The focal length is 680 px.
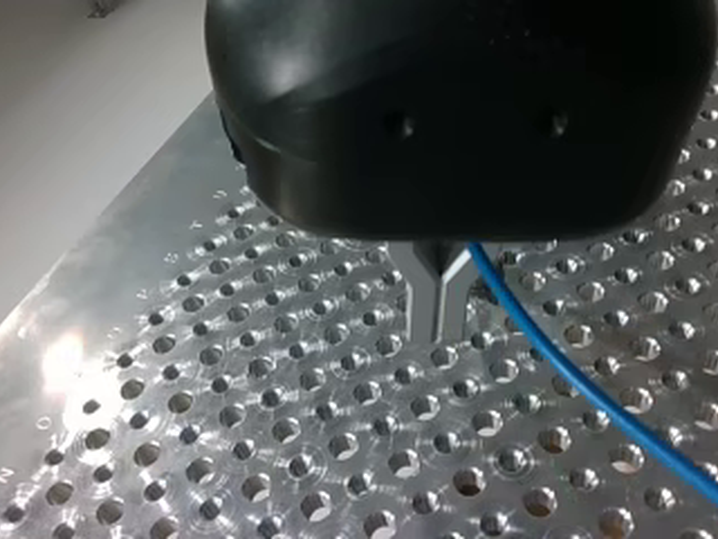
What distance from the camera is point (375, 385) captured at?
0.222 meters

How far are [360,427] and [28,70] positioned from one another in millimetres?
2102

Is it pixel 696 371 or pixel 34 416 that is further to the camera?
pixel 34 416

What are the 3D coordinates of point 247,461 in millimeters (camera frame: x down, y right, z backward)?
(59, -34, -211)

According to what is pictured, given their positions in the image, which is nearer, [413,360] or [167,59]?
[413,360]

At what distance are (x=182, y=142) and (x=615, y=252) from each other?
21.0cm

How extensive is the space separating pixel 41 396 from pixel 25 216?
4.735 ft

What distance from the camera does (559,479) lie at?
189 mm

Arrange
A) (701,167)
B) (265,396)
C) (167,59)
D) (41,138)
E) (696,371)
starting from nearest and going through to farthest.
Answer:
(696,371), (265,396), (701,167), (41,138), (167,59)

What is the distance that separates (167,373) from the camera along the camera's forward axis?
0.792 feet

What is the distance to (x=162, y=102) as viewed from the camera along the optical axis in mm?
1748

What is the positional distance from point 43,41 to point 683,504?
230.2 centimetres

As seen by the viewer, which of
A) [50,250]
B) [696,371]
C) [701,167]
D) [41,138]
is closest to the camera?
[696,371]

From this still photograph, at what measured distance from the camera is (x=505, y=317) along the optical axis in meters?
0.232

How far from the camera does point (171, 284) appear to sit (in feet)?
0.892

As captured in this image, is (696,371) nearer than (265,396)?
Yes

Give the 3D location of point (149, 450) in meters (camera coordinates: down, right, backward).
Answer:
(0.058, -0.067, -0.221)

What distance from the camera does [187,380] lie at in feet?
0.779

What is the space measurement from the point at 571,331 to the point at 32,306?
207mm

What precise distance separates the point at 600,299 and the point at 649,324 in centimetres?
1.8

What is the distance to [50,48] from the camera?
206.3 cm

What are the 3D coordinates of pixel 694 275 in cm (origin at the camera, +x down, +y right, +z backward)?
(0.2, 11.5, -23.0)

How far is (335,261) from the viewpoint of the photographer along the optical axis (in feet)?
0.869
